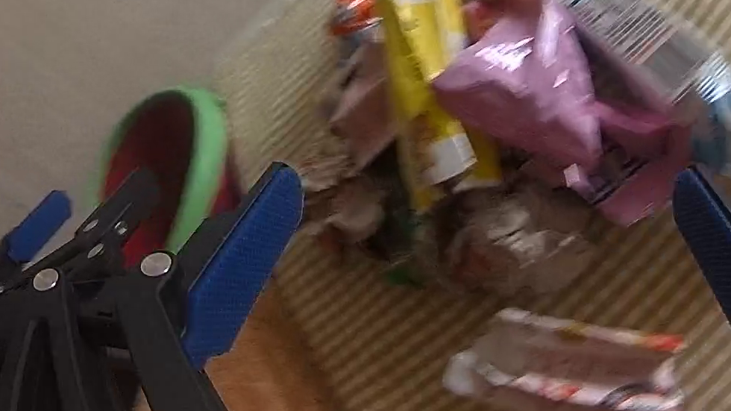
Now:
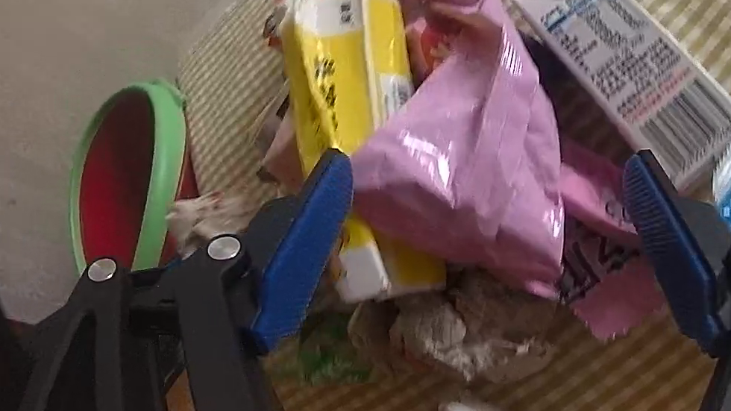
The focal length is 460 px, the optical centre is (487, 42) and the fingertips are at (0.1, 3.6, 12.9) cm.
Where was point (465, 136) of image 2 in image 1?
[525, 57]
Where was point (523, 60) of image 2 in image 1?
[560, 13]
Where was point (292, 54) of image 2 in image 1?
[386, 13]
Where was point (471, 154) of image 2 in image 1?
[530, 66]
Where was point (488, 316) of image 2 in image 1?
[539, 212]
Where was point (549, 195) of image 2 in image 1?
[585, 102]
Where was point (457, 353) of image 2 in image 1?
[517, 238]
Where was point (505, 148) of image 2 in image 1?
[553, 64]
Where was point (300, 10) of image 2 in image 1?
out of view
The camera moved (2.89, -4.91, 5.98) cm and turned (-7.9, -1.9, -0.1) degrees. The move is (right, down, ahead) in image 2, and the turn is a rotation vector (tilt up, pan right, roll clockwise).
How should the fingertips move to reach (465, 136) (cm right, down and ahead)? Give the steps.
In image 1: (525, 57)
Lens distortion: small
With the camera's turn undone = (525, 57) rotated by (7.9, 1.9, 0.1) degrees = (541, -7)
Disparity in y = -7 - 136 = -143 px
Pixels from centre = -7 - 42 = -49 px
Depth = (focal length * move down - pixels from centre * move ahead) / disparity = (460 * (-4.91) - (-49) * 5.98) / (-143) = (-2258.6 - (-293.02)) / (-143) = -1965.58 / (-143) = 13.7 cm
Right of the camera = (x - centre x) * depth / focal length = (465 - 487) * 13.7 / 460 = -0.7 cm
Down from the camera = (y - centre y) * depth / focal length = (136 - 42) * 13.7 / 460 = 2.8 cm
Offset = (right, down, depth) - fingertips = (-0.7, 2.8, 13.7) - (0.1, 3.6, 12.9) = (-0.8, -0.8, 0.8) cm
Would closing now pinch that exact spot? maybe
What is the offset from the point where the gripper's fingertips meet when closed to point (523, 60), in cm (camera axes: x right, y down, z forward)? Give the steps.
In image 1: (560, 13)
Lens distortion: small
With the camera's turn undone = (560, 13) rotated by (7.9, 1.9, 0.1) degrees = (577, -52)
Disparity in y = -52 - 60 = -112 px
Pixels from centre = -52 - 42 = -94 px
Depth = (focal length * move down - pixels from centre * move ahead) / disparity = (460 * (-4.91) - (-94) * 5.98) / (-112) = (-2258.6 - (-562.12)) / (-112) = -1696.48 / (-112) = 15.1 cm
Right of the camera = (x - centre x) * depth / focal length = (523 - 487) * 15.1 / 460 = 1.2 cm
Down from the camera = (y - centre y) * depth / focal length = (60 - 42) * 15.1 / 460 = 0.6 cm
Offset = (right, down, depth) - fingertips = (1.2, 0.6, 15.1) - (0.1, 3.6, 12.9) = (1.1, -3.0, 2.2) cm
Would closing now pinch that exact spot? no
